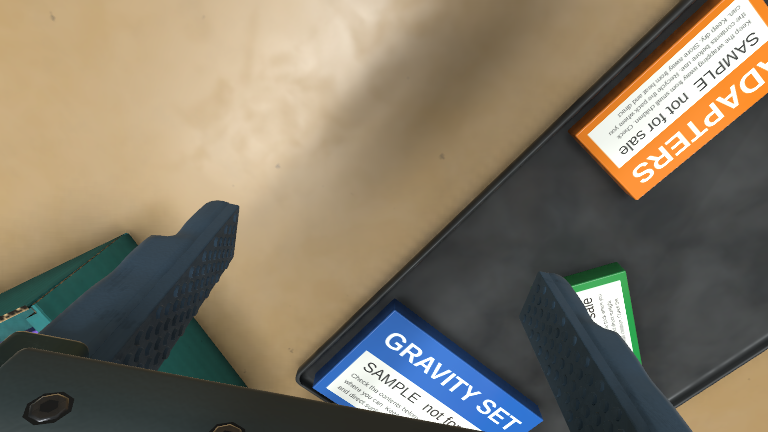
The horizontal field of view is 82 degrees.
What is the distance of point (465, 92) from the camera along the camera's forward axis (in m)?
0.242

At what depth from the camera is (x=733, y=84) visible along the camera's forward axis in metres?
0.224

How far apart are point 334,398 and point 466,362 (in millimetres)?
94

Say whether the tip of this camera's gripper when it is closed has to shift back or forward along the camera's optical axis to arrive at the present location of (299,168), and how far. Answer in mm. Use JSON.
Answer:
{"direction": "forward", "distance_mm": 108}

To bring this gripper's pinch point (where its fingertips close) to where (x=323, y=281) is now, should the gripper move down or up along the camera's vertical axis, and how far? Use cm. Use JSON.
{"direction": "down", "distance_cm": 2.6}

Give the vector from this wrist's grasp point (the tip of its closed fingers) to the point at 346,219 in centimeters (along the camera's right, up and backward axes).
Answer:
(-2.4, 1.4, -12.1)

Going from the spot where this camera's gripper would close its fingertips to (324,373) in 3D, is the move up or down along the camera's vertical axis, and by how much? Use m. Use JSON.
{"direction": "down", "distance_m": 0.090}

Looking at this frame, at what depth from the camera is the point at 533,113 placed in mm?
246

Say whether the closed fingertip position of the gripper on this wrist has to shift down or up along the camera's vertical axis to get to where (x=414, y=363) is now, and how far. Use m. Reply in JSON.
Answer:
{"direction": "down", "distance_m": 0.081}

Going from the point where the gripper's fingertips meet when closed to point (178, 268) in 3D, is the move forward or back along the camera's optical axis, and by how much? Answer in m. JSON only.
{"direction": "back", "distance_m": 0.047}

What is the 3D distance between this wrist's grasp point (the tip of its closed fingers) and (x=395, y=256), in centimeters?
13.1

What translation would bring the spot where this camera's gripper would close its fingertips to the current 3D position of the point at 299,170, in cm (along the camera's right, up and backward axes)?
(-5.0, 4.3, -10.9)

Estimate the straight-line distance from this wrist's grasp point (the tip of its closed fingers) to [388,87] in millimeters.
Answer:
124

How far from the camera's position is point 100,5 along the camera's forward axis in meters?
0.227

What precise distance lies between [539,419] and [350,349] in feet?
0.469

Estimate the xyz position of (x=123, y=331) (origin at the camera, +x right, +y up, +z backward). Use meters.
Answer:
(-0.049, -0.022, -0.083)

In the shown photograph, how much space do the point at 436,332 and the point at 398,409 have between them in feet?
0.210

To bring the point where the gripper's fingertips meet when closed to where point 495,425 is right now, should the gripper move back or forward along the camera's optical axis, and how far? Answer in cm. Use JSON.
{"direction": "forward", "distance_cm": 16.2}

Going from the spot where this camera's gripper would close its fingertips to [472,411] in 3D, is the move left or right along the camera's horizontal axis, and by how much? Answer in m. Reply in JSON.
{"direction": "right", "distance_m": 0.061}

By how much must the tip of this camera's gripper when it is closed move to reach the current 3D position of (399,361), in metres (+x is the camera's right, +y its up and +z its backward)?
(0.009, -0.079, -0.141)
